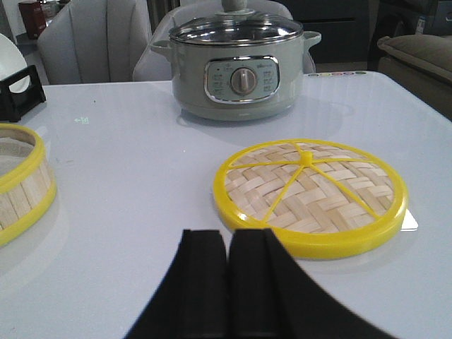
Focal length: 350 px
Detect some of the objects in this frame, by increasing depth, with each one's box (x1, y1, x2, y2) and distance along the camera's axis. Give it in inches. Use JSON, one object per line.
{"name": "yellow woven basket lid", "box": [213, 139, 408, 258], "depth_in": 14.2}
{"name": "yellow woven basket", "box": [0, 124, 56, 246], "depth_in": 15.1}
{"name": "electric cooking pot", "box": [151, 0, 321, 121], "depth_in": 21.0}
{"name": "gray upholstered chair", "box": [133, 0, 315, 81], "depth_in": 36.2}
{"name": "brown cushion", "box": [378, 35, 452, 84], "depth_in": 50.1}
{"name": "gray upholstered chair", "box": [378, 35, 452, 121], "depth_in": 51.2}
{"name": "gray upholstered chair", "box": [37, 0, 152, 85], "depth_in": 57.0}

